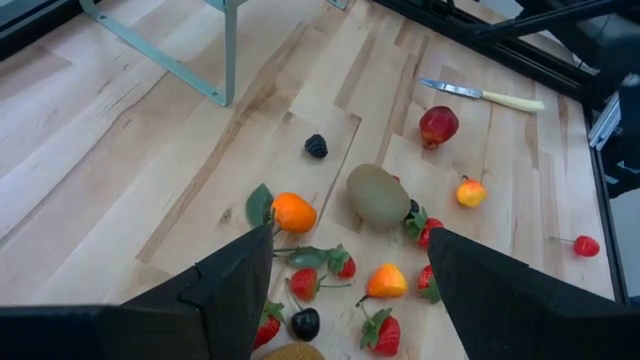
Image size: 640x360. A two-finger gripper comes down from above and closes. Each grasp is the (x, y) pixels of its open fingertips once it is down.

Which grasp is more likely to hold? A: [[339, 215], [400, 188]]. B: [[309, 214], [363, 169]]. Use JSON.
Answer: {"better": "A", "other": "slips"}

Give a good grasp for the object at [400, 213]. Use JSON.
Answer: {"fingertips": [[347, 168], [390, 239]]}

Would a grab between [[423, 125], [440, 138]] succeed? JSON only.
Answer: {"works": false, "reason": "too_narrow"}

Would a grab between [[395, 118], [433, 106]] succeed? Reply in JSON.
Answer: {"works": false, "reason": "slips"}

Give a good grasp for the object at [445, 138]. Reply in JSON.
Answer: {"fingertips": [[411, 116], [451, 148]]}

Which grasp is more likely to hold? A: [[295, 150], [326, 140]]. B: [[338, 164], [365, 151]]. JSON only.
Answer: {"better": "A", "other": "misses"}

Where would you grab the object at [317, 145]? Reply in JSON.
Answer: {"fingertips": [[295, 142], [333, 158]]}

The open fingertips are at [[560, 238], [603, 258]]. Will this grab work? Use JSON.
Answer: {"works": true}

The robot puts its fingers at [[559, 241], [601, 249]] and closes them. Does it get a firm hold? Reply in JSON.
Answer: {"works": true}

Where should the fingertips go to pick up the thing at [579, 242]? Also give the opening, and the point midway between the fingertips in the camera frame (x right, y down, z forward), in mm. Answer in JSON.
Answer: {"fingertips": [[570, 231], [593, 265]], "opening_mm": 45, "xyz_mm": [325, 82, 401]}

